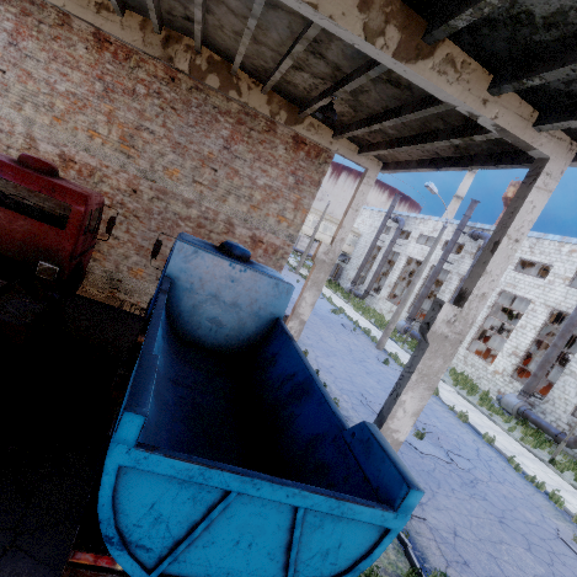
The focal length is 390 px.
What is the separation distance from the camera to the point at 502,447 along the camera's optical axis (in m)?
17.6

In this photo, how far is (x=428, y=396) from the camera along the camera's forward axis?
24.6ft

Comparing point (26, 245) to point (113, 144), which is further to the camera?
point (113, 144)

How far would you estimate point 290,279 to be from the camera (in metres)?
39.7

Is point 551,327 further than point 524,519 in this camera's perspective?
Yes

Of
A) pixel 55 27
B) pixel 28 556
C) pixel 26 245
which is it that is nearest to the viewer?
pixel 28 556

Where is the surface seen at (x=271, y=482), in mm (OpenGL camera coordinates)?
(-154, -1667, -3252)

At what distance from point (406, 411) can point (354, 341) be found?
17.8 m

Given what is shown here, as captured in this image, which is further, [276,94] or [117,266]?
[117,266]

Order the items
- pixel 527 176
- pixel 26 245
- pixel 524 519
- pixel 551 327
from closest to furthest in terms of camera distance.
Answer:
pixel 527 176 → pixel 26 245 → pixel 524 519 → pixel 551 327

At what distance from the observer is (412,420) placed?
7574mm

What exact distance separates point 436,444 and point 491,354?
21.0m

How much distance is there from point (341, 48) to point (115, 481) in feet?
26.6

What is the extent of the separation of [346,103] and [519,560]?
1197 centimetres

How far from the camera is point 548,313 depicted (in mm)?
26301

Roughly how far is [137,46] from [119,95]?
58.9 inches

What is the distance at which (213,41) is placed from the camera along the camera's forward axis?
427 inches

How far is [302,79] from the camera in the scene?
33.7 feet

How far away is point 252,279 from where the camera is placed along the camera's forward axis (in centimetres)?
875

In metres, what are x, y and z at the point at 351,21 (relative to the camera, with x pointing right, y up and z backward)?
(0.80, 3.52, -5.56)

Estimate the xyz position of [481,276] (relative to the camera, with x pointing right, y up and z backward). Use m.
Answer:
(3.29, 0.18, -7.07)

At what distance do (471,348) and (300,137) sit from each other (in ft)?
90.6

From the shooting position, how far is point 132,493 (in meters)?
3.03
